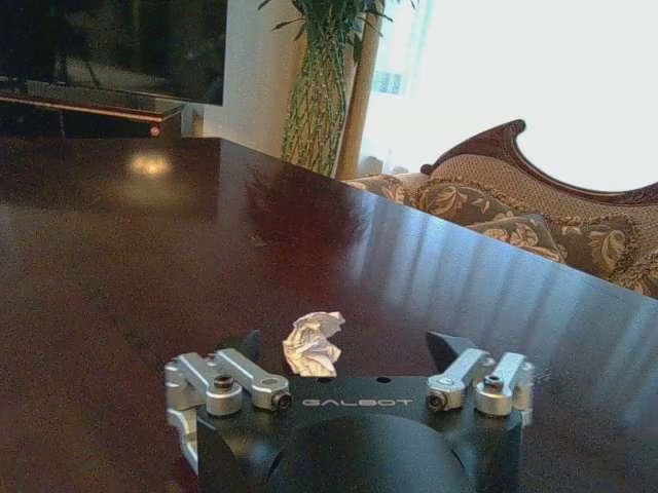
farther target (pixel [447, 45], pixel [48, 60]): pixel [447, 45]
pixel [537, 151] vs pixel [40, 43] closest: pixel [537, 151]
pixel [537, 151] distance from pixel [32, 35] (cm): 233
